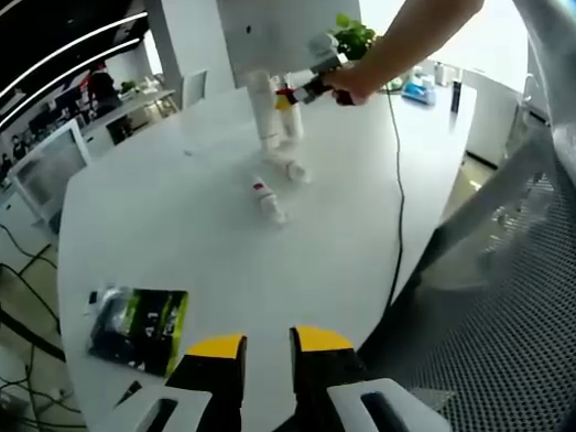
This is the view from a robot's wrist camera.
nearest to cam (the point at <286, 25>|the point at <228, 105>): the point at <228, 105>
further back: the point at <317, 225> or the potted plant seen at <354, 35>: the potted plant seen at <354, 35>
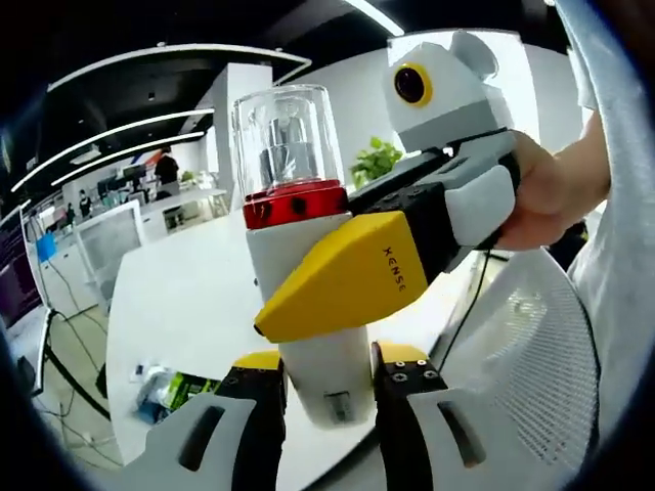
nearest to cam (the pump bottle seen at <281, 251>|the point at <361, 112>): the pump bottle seen at <281, 251>
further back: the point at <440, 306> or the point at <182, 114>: the point at <182, 114>
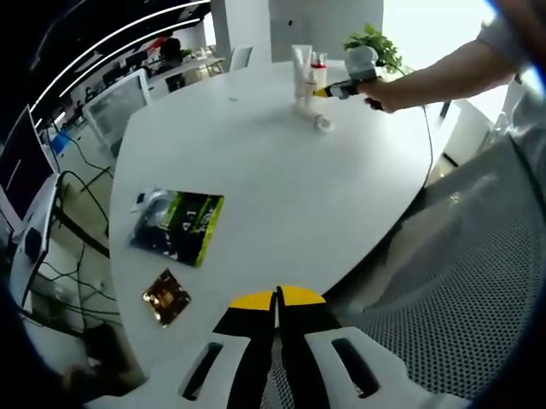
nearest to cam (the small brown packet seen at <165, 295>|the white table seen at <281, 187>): the small brown packet
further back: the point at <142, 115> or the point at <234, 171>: the point at <142, 115>
